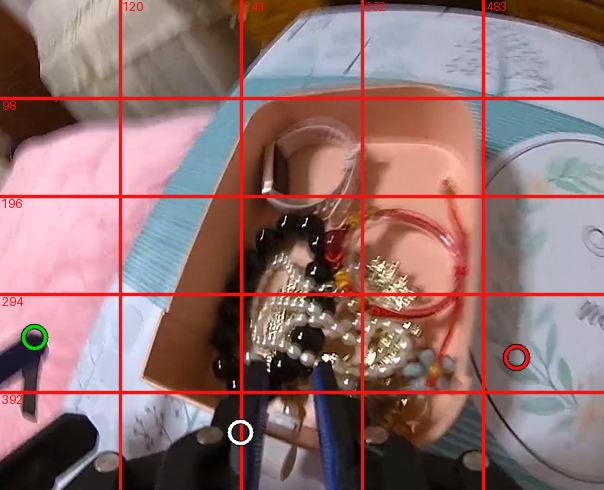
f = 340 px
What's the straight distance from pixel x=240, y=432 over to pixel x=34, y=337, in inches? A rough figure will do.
6 inches
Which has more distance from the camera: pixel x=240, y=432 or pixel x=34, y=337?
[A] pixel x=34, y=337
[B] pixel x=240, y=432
[A]
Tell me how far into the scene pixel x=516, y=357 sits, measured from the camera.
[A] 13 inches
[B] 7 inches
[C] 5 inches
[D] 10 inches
[C]
